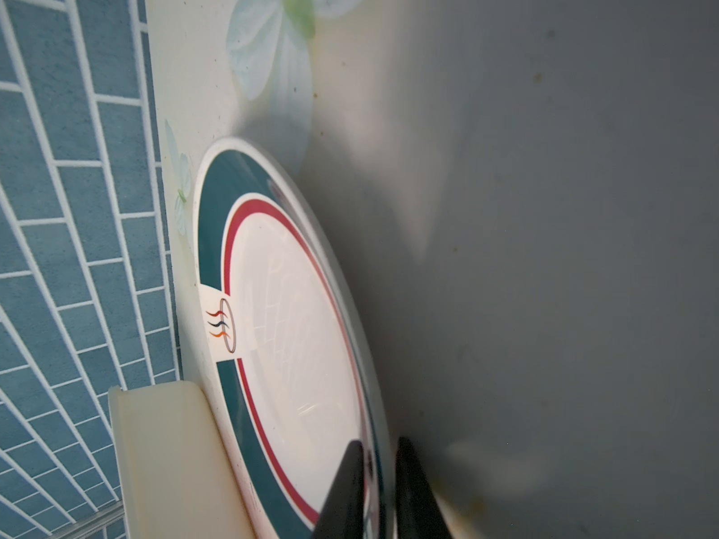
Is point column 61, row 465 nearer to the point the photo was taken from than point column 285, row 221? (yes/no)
No.
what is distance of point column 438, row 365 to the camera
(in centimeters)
Roughly 7.6 centimeters.
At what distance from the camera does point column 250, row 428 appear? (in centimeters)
Roughly 19.7 centimeters.
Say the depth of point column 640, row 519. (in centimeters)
Roughly 4.6 centimeters.
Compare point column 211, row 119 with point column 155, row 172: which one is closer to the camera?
Point column 211, row 119.
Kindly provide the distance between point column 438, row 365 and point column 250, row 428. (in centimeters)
Roughly 16.8 centimeters.
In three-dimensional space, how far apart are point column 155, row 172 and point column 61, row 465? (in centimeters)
Roughly 62.0 centimeters.
